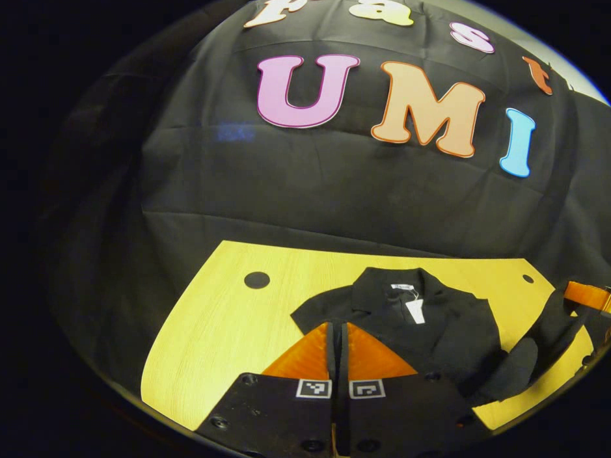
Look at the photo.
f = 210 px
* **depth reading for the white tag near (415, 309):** 31.1 cm
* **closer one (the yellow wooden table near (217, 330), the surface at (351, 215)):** The yellow wooden table near (217, 330)
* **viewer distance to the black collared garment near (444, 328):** 25.6 cm
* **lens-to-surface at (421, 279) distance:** 38.3 cm
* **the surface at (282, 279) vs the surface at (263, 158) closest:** The surface at (282, 279)
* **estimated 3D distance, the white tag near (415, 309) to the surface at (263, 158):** 56.7 cm
